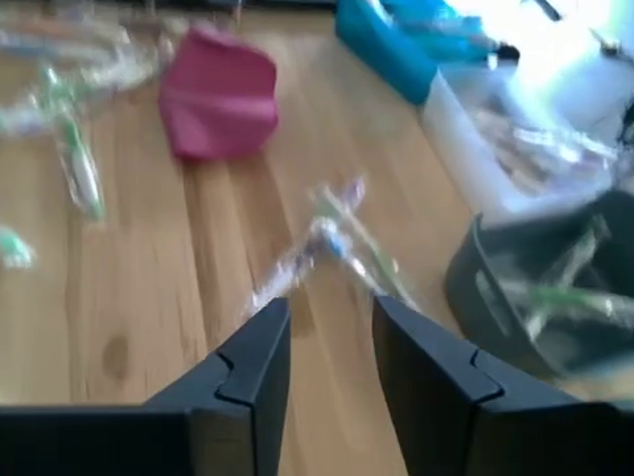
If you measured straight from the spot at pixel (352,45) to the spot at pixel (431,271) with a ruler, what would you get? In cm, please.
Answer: about 33.0 cm
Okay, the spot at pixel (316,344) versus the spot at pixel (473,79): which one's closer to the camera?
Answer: the spot at pixel (316,344)
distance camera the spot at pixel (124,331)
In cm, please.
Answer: about 31.1 cm
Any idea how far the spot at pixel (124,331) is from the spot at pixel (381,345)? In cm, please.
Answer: about 26.8 cm
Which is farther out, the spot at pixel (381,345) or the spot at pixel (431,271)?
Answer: the spot at pixel (431,271)
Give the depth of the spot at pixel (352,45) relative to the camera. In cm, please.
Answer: about 56.3 cm
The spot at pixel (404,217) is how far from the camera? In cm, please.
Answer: about 43.6 cm
